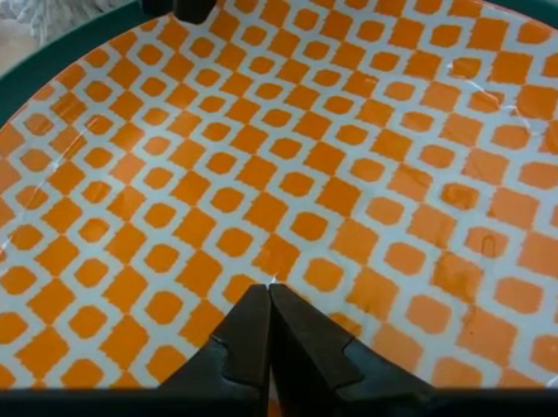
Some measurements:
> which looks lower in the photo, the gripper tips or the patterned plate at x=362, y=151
the gripper tips
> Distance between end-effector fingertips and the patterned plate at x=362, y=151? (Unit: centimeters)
6.9
